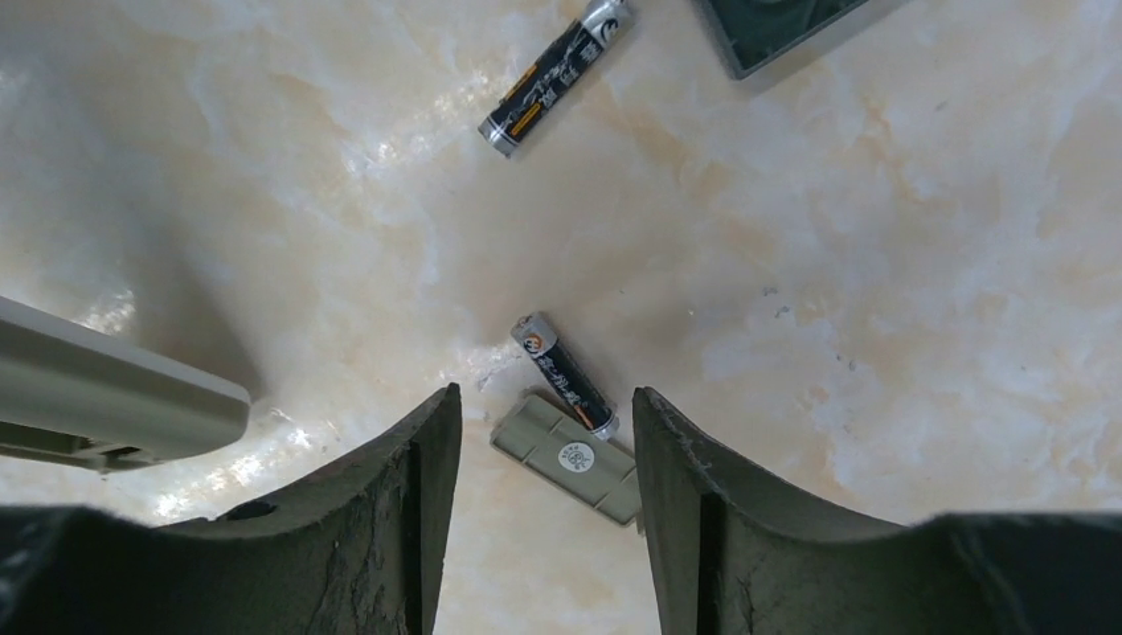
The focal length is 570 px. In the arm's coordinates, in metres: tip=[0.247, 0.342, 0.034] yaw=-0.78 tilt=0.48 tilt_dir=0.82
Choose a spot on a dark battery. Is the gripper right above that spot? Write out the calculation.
Dark battery: pixel (531, 331)
Spot straight below the gripper: (547, 377)
Gap right in the image ≈ -0.004 m
Gap up in the image ≈ 0.013 m
Image right, in the arm's axes = (cos(yaw), sin(yaw)) = (cos(-0.78), sin(-0.78)) = (0.711, -0.703)
Image up, in the arm's axes = (-sin(yaw), cos(yaw)) = (0.703, 0.711)
Move = gap right × image right + gap up × image up = -0.004 × (0.711, -0.703) + 0.013 × (0.703, 0.711) = (0.006, 0.012) m
New position = tip + move = (0.247, 0.342) + (0.006, 0.012) = (0.253, 0.354) m
Length of the move = √(0.006² + 0.012²) = 0.013 m
Lined up (within 0.02 m)? 0.013 < 0.02, so yes
